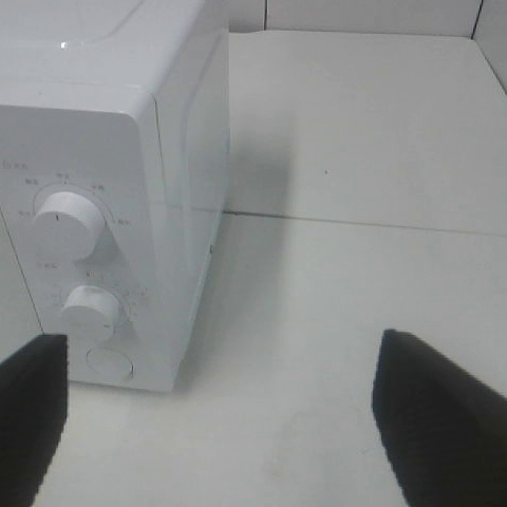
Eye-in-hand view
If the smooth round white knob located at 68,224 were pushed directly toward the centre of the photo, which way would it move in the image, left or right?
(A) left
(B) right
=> (B)
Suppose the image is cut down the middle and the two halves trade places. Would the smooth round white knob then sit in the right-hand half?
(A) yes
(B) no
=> (A)
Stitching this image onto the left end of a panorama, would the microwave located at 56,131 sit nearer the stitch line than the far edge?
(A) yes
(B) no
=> (B)
